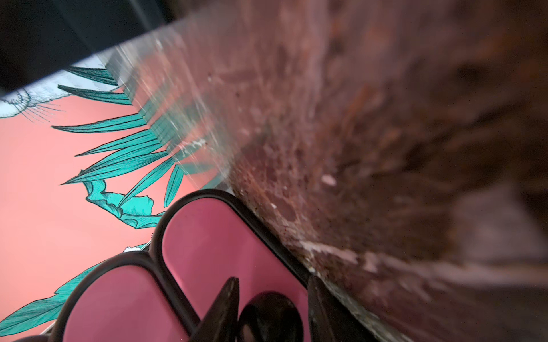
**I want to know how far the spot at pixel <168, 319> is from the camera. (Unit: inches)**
3.9 in

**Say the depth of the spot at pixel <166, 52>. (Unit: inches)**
2.6 in

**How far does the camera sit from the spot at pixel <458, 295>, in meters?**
0.035 m

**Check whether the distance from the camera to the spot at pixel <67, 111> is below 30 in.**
yes

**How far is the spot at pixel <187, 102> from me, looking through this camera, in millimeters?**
85 mm

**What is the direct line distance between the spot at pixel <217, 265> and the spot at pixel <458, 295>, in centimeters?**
10.4 cm

